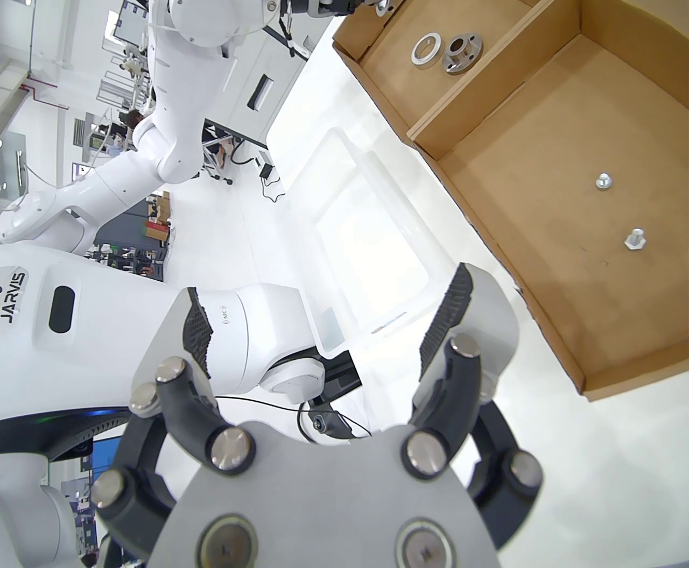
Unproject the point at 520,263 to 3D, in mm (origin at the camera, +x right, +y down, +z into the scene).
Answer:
(210, -13, 276)

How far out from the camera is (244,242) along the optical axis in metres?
2.38

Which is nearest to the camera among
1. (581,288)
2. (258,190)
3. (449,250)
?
(581,288)

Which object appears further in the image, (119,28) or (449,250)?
(119,28)

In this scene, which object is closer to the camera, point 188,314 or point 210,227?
point 188,314

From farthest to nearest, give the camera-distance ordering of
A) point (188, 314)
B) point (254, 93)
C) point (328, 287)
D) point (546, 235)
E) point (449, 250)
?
point (254, 93) → point (328, 287) → point (449, 250) → point (546, 235) → point (188, 314)

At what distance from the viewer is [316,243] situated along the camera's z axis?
0.53m

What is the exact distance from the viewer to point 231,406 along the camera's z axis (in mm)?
2081

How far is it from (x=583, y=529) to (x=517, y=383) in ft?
0.48

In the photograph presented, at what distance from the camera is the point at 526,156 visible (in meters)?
0.28

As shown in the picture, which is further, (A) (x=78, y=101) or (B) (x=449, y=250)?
(A) (x=78, y=101)

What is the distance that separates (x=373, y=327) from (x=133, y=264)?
189.91 inches

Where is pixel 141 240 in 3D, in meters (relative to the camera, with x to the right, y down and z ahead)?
(-2.937, -0.534, 3.920)

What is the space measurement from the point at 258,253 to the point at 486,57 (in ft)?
6.75

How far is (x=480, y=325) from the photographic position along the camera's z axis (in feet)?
0.25

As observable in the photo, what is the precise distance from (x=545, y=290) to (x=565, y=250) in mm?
45

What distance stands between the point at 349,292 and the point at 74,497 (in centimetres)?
368.2

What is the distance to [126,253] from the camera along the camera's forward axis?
398.8 cm

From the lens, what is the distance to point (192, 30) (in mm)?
284

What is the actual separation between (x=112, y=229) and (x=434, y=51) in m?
4.78

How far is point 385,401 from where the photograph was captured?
39.2cm

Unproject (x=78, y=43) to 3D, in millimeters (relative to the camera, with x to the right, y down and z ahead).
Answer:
(-4022, -3711, 3626)

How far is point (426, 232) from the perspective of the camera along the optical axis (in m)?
0.36
